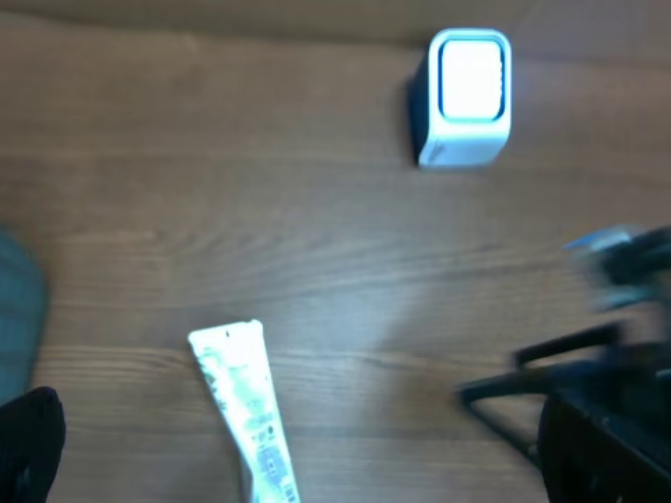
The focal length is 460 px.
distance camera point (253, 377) 41.8 cm
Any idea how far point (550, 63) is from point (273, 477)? 59.0 cm
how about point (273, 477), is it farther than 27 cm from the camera Yes
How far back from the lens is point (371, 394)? 45.7 cm
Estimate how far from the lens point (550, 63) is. 60.8 cm
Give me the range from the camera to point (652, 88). 62.0 cm
